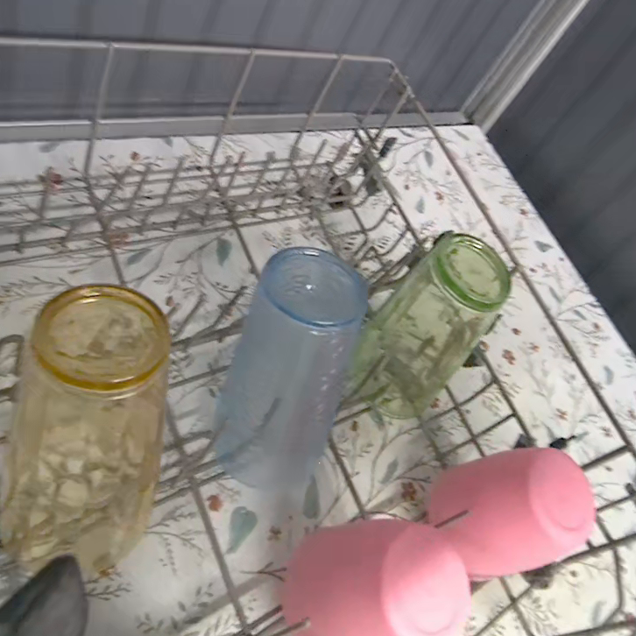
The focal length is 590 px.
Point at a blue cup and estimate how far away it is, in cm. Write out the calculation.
Location: (287, 376)
Edges: (250, 485), (330, 252)
Size in pixels = sqrt((330 - 250)^2 + (485 - 252)^2) = 246 px
Physical size ≈ 15.5 cm
Distance = focal length * physical size / size in pixels = 590 * 15.5 / 246 = 37.2 cm
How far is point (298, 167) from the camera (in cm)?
65.0
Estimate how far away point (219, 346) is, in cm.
49.2
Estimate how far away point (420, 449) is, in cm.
52.9
